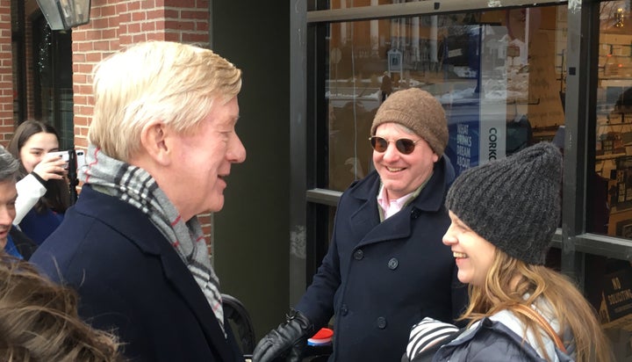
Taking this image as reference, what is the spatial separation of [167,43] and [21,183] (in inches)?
97.4

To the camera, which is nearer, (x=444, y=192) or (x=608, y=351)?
(x=608, y=351)

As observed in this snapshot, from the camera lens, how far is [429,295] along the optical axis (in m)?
2.76

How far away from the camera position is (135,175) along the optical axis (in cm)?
181

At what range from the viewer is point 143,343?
171cm

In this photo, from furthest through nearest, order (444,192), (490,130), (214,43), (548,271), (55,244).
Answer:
1. (214,43)
2. (490,130)
3. (444,192)
4. (548,271)
5. (55,244)

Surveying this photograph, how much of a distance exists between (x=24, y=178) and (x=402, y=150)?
2.27 metres

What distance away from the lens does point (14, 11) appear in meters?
9.38

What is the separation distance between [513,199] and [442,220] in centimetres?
73

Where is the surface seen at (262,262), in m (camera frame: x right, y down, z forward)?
(-0.40, 0.60, 5.66)

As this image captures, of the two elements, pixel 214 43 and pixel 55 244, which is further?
pixel 214 43

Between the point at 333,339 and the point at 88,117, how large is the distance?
3.52 meters

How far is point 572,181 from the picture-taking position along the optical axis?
10.3ft

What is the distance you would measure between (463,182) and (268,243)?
3536 millimetres

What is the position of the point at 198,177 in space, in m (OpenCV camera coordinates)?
(-0.29, -0.01, 1.91)

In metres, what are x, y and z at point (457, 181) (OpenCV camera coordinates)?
(0.42, 0.00, 2.27)

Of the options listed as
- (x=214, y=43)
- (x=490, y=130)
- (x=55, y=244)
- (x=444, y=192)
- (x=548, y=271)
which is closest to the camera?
(x=55, y=244)

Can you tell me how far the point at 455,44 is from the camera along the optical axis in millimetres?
3998

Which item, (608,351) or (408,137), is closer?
(608,351)

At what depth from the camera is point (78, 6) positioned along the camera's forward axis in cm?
574

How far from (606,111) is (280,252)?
10.2 feet

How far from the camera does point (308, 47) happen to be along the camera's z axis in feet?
14.7

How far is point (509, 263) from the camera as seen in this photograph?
2.14 m
